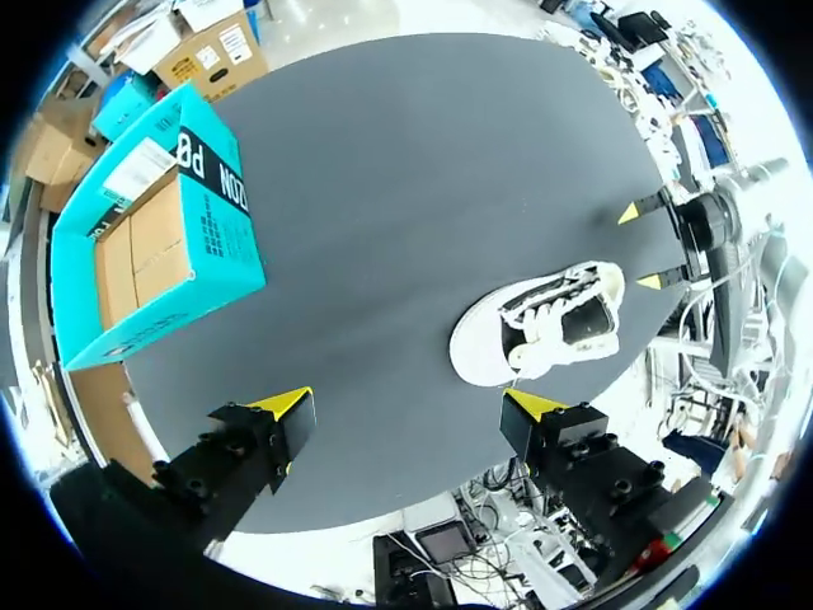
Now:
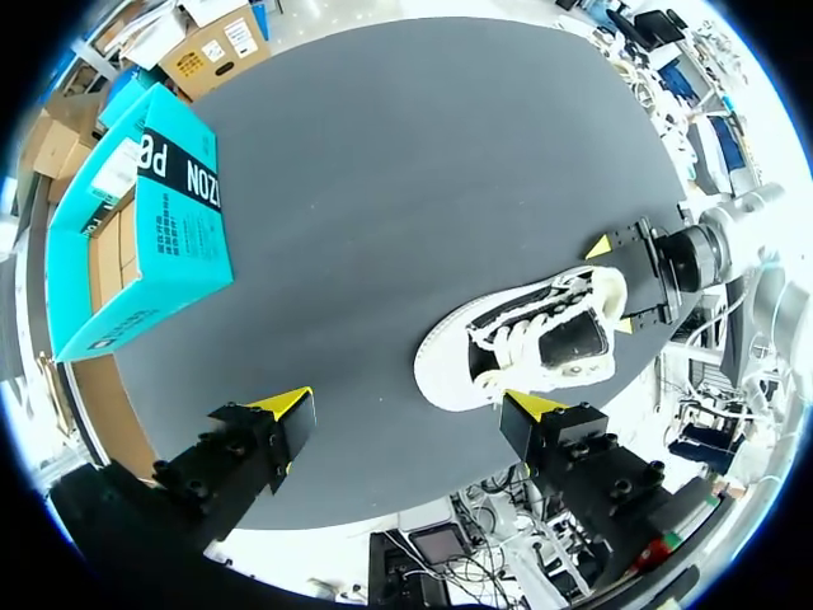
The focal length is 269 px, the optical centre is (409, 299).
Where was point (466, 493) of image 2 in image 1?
[469, 491]
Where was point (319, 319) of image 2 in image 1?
[354, 318]
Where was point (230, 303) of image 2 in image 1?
[262, 305]
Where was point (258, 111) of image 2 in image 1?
[282, 120]
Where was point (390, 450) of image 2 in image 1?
[419, 438]
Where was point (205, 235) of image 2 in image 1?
[240, 238]
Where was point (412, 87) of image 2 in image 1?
[428, 105]
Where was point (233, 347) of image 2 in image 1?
[264, 348]
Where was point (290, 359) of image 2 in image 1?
[325, 356]
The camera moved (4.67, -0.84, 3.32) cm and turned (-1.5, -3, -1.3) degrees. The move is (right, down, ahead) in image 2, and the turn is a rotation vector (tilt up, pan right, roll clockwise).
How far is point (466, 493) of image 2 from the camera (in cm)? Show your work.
In image 1: (469, 491)
Lens distortion: too large to triangulate
Depth: about 92.7 cm
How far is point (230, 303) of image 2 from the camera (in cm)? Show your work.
In image 1: (262, 305)
Lens distortion: too large to triangulate
Depth: about 26.0 cm
